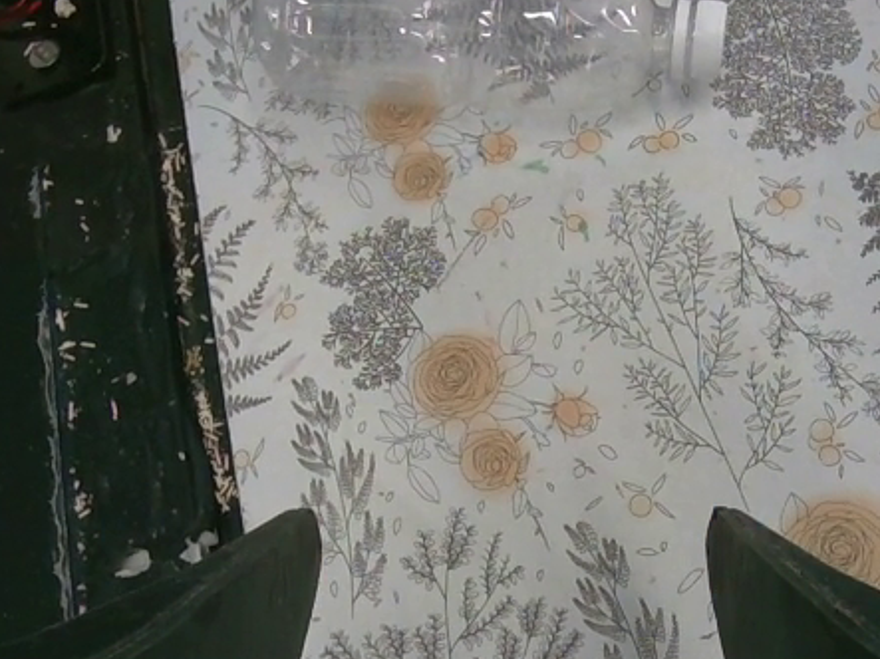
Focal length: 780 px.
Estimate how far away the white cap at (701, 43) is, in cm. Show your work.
Physical span ~ 1.9 cm
Edges: (673, 42), (721, 45)
Span in pixels = sqrt((721 - 673)**2 + (45 - 42)**2) = 48 px
Depth = focal length * physical span / span in pixels = 780 * 1.9 / 48 = 30.9 cm
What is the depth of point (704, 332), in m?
0.33
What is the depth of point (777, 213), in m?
0.34
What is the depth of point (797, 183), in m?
0.34
